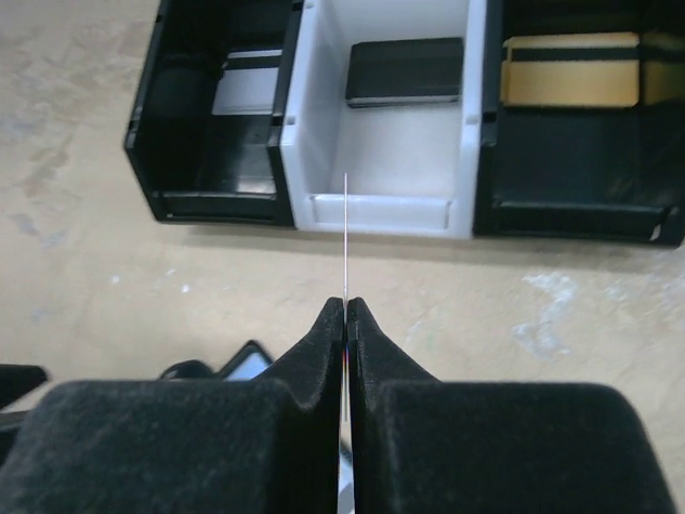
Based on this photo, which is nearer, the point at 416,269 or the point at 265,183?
the point at 416,269

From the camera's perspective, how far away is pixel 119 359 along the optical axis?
0.35 meters

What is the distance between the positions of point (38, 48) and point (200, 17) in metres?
0.24

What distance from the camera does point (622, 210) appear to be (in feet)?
0.80

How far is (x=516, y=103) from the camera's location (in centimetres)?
31.3

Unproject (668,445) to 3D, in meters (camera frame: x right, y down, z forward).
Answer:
(0.195, 0.113, 0.247)

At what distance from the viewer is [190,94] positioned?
0.35 metres

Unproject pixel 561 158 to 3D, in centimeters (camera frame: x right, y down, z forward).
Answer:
(15.5, -7.0, 29.8)

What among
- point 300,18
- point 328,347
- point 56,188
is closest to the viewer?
point 328,347

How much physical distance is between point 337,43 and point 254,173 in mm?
121

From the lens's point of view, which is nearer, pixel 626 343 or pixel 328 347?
pixel 328 347

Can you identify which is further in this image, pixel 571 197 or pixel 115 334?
pixel 115 334

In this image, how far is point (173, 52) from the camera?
33.2 centimetres

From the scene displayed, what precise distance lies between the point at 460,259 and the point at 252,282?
160mm

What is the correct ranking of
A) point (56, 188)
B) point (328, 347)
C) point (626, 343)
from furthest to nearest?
point (56, 188) → point (626, 343) → point (328, 347)

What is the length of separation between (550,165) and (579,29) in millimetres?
109

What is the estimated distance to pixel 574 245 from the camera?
0.29 m

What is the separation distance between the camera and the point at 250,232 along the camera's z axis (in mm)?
349

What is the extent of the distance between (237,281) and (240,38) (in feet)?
0.71

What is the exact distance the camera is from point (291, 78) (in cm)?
28.1

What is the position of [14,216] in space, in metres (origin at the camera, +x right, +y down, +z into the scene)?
(-0.320, -0.039, 0.415)

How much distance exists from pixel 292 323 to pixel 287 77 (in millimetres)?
173

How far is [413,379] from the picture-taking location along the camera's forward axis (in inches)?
3.11
